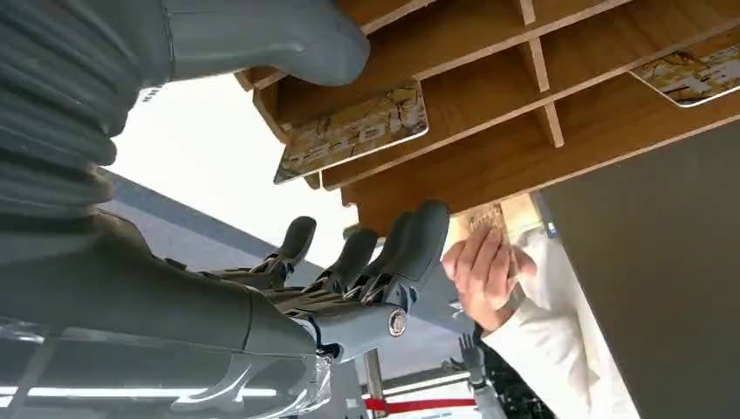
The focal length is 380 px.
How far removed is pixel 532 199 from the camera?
17.74 inches

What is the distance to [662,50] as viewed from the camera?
127mm

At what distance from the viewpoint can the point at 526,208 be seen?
1.582 ft

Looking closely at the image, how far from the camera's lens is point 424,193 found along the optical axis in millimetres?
176
